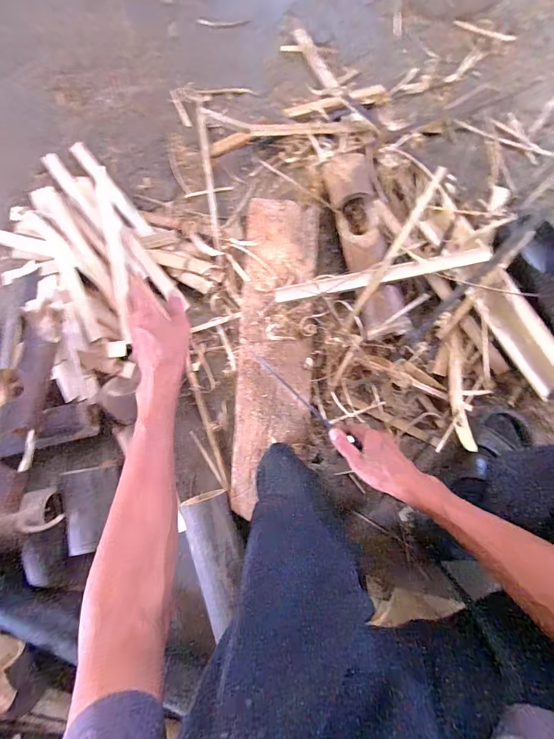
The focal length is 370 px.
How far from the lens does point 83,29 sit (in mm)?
720

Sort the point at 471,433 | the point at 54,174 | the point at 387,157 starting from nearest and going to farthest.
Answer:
1. the point at 471,433
2. the point at 387,157
3. the point at 54,174

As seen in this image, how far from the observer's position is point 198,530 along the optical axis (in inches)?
22.67

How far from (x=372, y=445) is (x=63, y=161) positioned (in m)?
0.761

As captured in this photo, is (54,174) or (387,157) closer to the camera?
(387,157)

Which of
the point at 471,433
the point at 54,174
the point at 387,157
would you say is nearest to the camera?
the point at 471,433

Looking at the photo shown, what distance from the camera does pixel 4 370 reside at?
1.950ft

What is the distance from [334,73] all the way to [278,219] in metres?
0.316

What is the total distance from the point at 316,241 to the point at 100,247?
1.254 feet

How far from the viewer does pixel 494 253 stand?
0.563 metres

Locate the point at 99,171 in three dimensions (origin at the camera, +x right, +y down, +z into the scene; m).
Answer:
(-0.336, -0.373, 0.694)

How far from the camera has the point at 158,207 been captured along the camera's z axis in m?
0.679

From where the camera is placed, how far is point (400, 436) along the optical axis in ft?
2.012

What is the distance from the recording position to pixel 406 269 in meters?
0.569

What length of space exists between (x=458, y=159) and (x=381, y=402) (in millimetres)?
442

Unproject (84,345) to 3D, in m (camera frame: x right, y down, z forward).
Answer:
(-0.338, -0.043, 0.645)

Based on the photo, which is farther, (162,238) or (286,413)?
(162,238)

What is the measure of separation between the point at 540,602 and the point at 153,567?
1.138 ft

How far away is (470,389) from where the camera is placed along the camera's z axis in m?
0.605

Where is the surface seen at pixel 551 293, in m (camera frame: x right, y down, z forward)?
(0.433, -0.120, 0.579)

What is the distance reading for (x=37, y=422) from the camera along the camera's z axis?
60.8cm

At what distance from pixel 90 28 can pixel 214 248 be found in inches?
20.58

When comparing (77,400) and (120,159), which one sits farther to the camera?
(120,159)
